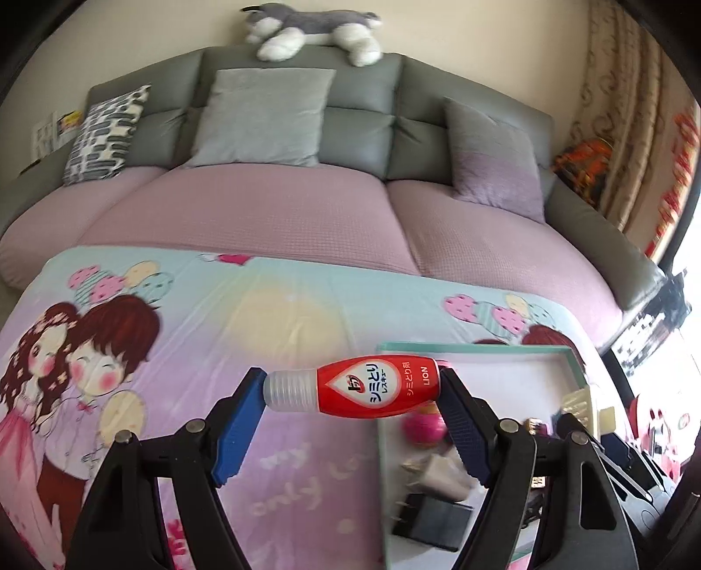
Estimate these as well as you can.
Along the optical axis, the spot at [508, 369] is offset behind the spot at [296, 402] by 181 millimeters.
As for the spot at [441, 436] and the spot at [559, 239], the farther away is the spot at [559, 239].
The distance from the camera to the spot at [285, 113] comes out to 622 millimeters.
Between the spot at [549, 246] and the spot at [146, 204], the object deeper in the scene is the spot at [549, 246].
